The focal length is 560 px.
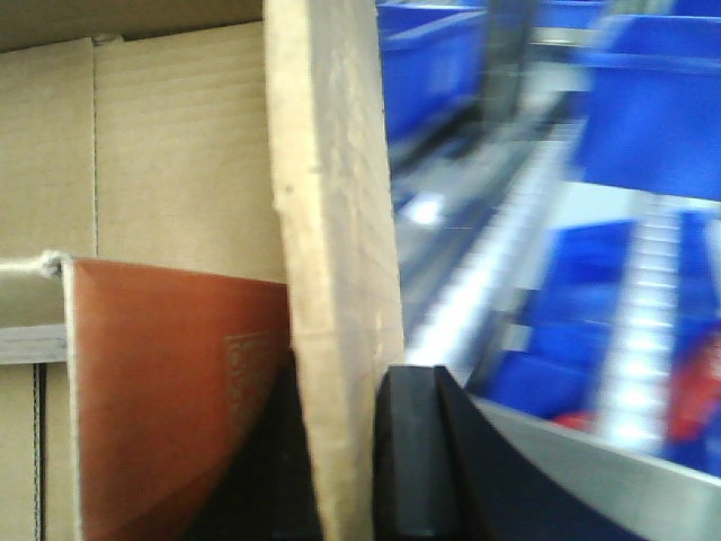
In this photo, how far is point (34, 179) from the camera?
298mm

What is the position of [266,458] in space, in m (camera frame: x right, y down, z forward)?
(-0.013, 0.028, 0.077)

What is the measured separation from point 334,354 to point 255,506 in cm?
2.1

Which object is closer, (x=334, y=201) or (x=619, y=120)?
(x=334, y=201)

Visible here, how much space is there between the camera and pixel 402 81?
0.79 m

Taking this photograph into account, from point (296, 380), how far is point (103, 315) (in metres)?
0.03

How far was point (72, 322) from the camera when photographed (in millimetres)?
84

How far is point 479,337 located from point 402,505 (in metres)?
0.38

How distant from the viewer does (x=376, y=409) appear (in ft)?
0.33

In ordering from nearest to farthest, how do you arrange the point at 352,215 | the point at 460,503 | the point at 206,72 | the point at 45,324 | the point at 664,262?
the point at 460,503
the point at 352,215
the point at 45,324
the point at 206,72
the point at 664,262

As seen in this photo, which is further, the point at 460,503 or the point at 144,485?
the point at 144,485

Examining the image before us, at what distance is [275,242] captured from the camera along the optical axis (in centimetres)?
27.2

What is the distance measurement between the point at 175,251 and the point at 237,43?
109 mm

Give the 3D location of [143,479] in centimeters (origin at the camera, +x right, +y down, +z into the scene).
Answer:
(-4.1, 4.2, 10.6)

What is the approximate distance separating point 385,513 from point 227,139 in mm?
232

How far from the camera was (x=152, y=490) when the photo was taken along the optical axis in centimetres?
11.0

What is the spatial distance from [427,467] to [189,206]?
225 millimetres

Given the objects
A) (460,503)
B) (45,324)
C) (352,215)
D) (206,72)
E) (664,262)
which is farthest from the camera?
(664,262)

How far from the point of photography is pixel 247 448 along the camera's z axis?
79mm

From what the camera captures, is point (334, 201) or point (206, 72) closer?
point (334, 201)

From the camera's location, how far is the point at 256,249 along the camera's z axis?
273mm

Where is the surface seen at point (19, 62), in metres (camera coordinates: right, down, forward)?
(-0.183, -0.103, 0.303)

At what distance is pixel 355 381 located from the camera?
0.09m
